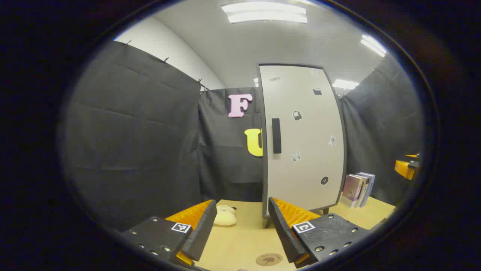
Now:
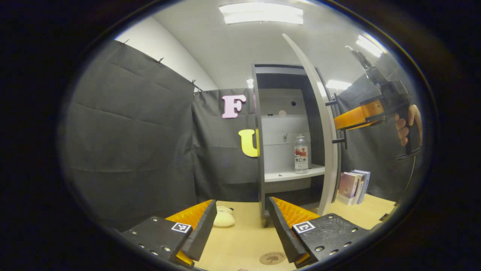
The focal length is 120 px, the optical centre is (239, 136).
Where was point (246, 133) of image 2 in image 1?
[252, 132]
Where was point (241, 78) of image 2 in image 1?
[247, 77]
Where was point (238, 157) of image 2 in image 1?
[243, 156]
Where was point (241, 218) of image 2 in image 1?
[243, 217]
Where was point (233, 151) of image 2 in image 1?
[239, 151]
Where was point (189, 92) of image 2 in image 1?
[195, 91]
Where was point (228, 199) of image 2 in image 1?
[232, 198]
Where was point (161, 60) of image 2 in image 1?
[166, 60]
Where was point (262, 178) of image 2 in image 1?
[265, 177]
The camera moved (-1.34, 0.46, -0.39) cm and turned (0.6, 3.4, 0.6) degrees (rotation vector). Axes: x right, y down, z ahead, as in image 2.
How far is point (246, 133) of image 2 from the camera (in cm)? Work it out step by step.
In image 1: (252, 132)
Lens distortion: small
Without the rotation = (252, 132) rotated by (-0.6, -3.4, -0.6) degrees = (245, 133)
Disparity in x = 245 - 246 = -1 px, too small to triangulate
Estimated depth ≈ 126.7 cm
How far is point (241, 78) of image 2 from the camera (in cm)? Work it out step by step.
In image 1: (247, 77)
Lens distortion: too large to triangulate
Estimated depth ≈ 310.5 cm
